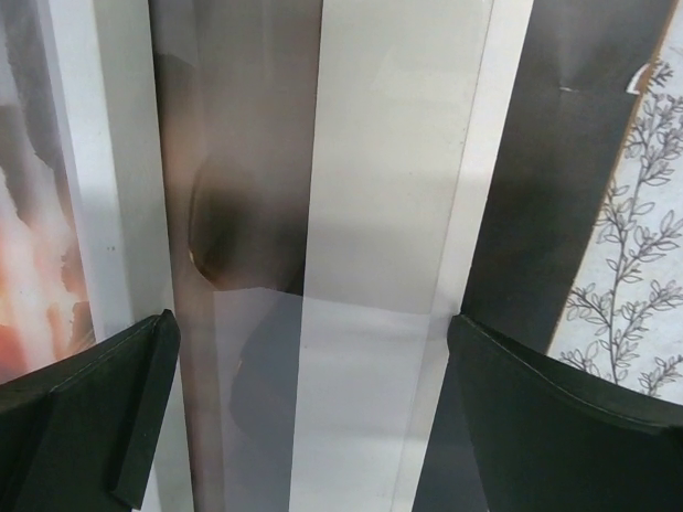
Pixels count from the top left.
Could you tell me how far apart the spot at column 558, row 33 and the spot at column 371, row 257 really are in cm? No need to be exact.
8 centimeters
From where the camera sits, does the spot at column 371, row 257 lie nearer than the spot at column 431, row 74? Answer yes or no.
No
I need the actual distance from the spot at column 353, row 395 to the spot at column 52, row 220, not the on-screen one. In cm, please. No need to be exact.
12 centimeters
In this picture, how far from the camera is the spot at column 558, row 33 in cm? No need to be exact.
12 centimeters
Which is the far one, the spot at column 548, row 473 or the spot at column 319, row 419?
The spot at column 319, row 419
